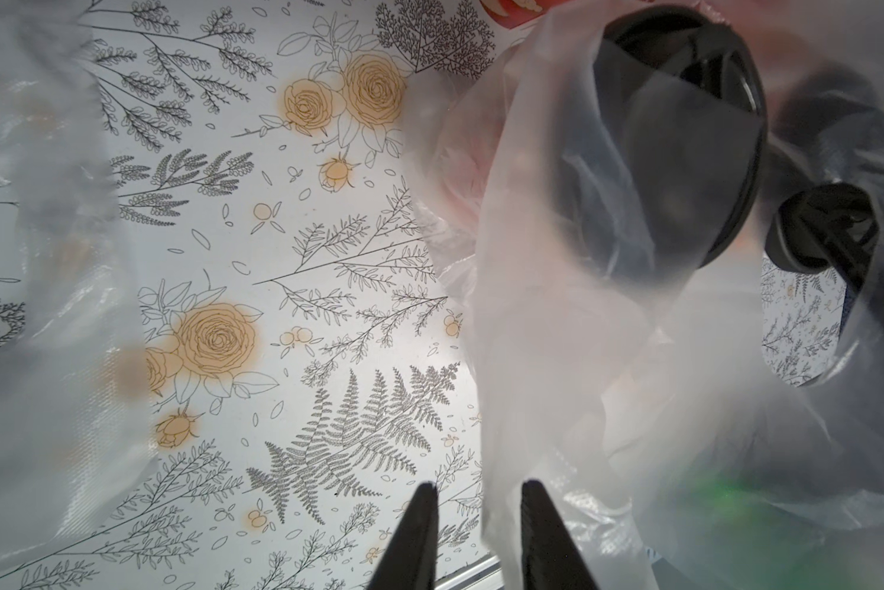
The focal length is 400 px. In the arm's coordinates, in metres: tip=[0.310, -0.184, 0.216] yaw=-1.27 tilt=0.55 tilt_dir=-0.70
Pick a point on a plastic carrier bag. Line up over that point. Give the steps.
Plastic carrier bag: at (25, 387)
Going straight down, the gripper lands at: (338, 302)
Error right in the image ≈ -0.157 m
Error up in the image ≈ -0.024 m
Image right, in the arm's axes = (cos(yaw), sin(yaw)) = (cos(-1.27), sin(-1.27)) = (0.296, -0.955)
Image up, in the arm's axes = (-sin(yaw), cos(yaw)) = (0.955, 0.296)
Move = error right × image right + error up × image up = -0.157 × (0.296, -0.955) + (-0.024) × (0.955, 0.296) = (-0.069, 0.143) m
Target = tip + move = (0.310, -0.184) + (-0.069, 0.143) = (0.241, -0.041) m
Length of the move = √((-0.069)² + 0.143²) = 0.159 m
Lined up before the move (within 0.02 m)? 0.159 ≥ 0.02, so no
